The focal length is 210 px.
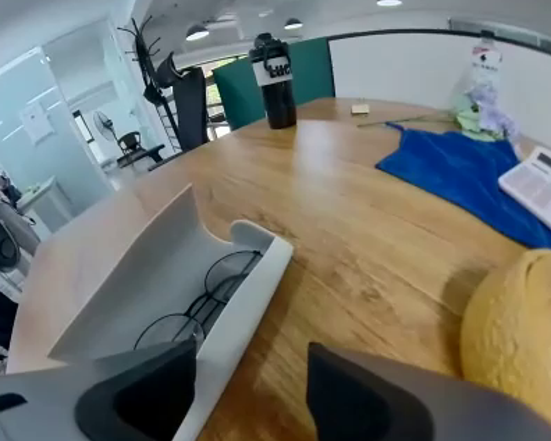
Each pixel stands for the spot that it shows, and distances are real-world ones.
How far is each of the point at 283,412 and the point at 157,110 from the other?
3.125m

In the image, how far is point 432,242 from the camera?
155 mm

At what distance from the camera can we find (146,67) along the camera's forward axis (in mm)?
1334

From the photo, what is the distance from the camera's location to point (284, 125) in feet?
1.526

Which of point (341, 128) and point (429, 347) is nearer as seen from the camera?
point (429, 347)

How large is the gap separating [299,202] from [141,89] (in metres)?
2.972

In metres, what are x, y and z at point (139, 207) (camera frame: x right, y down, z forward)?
(-0.218, -0.024, 0.299)

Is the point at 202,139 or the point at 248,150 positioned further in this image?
the point at 202,139

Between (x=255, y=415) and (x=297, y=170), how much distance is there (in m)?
0.270

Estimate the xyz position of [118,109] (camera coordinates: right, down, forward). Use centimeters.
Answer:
(-288.1, -221.5, 314.3)

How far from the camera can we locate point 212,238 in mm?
189

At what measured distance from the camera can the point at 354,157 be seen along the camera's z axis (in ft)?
0.962

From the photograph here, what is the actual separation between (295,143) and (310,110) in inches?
10.89

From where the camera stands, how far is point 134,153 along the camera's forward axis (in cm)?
336.4

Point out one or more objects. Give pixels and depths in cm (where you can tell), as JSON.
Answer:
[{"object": "black bottle", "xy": [276, 60], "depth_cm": 37.0}, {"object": "thin black-rimmed glasses", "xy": [199, 301]}]

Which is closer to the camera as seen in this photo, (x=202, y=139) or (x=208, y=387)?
(x=208, y=387)

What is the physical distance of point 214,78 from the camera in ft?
3.331

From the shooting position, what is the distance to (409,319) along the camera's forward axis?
0.112m
